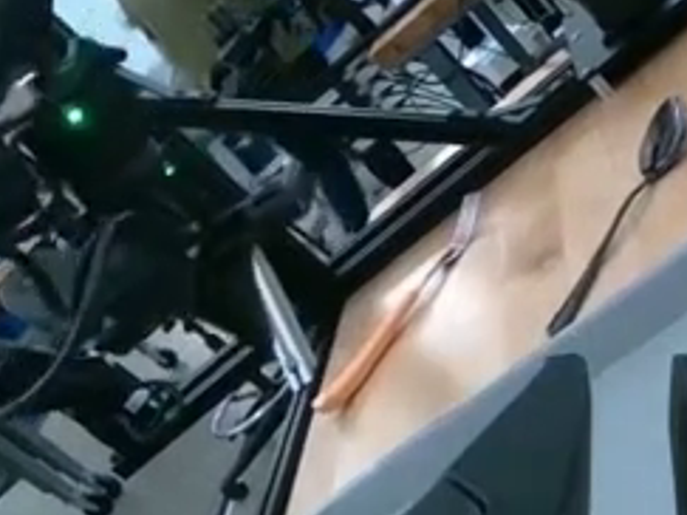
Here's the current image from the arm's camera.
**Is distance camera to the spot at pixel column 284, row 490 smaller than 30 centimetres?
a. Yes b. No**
b

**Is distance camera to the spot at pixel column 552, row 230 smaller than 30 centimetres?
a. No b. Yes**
a

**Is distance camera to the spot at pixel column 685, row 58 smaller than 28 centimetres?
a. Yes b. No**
b

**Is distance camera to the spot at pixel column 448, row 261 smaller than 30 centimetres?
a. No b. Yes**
a

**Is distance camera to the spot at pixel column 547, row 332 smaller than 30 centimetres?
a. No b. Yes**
a

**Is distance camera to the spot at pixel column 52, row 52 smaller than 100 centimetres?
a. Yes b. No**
a

